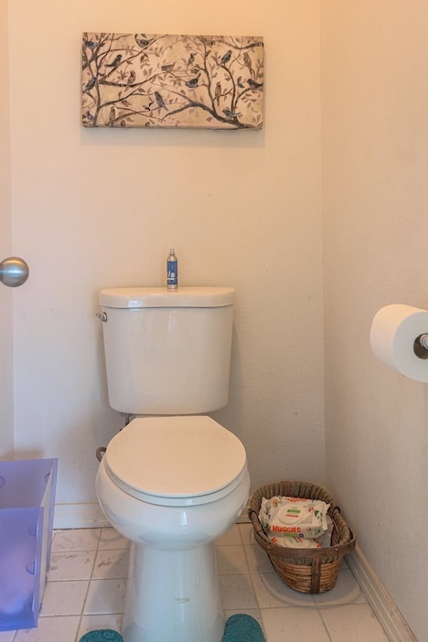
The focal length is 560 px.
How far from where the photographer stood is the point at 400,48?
1.20 m

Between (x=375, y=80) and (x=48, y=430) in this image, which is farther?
(x=48, y=430)

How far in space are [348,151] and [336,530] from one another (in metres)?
1.10

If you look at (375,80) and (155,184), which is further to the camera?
(155,184)

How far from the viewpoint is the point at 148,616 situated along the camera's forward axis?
132 cm

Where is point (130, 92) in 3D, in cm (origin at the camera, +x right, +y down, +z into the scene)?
(-27, -74, 176)

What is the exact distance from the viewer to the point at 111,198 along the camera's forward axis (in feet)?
6.02

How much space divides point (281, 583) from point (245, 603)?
0.13 meters

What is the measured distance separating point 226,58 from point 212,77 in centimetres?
7

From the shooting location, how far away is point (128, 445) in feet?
4.63

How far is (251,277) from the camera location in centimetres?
190

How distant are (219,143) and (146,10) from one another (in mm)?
490

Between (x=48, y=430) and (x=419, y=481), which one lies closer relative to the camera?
(x=419, y=481)

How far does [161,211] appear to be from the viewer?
1.85 meters

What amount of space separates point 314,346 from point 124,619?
101cm

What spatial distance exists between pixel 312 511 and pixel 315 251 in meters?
0.83

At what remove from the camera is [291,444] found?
1.97m

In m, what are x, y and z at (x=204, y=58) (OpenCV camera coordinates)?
(-0.03, -0.85, 1.76)

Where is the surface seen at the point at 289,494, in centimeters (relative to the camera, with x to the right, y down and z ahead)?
(25, 57, 187)

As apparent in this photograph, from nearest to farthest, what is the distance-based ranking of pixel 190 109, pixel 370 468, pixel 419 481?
1. pixel 419 481
2. pixel 370 468
3. pixel 190 109

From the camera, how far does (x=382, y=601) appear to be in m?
1.44

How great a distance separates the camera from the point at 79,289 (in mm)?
1860

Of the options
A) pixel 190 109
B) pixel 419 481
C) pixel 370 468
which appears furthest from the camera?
pixel 190 109
